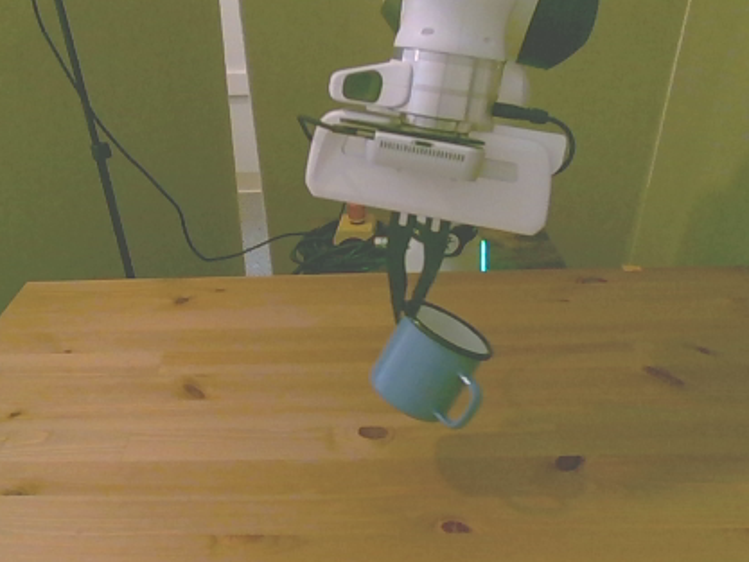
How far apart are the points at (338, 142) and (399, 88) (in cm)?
7.0
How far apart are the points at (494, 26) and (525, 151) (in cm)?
9.4
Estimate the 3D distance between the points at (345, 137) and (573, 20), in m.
0.208
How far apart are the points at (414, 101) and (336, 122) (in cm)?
6.7
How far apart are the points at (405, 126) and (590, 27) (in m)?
0.184
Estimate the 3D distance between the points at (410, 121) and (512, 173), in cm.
9.0
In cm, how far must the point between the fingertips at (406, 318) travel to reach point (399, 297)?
2.6
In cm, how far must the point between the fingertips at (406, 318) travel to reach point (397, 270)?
4.9
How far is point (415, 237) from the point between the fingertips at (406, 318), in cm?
7.6
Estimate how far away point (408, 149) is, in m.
0.566
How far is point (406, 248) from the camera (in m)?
0.596
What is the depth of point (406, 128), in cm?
55.7
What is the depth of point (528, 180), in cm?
54.9
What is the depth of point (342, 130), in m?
0.569
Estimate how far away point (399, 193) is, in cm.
57.6
